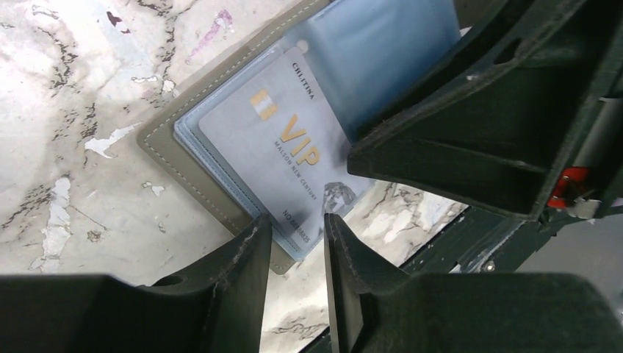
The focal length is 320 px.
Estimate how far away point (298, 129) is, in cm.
14.6
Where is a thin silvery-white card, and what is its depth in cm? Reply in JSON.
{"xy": [271, 128], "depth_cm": 13.9}
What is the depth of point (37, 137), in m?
0.11
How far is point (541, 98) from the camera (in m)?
0.11
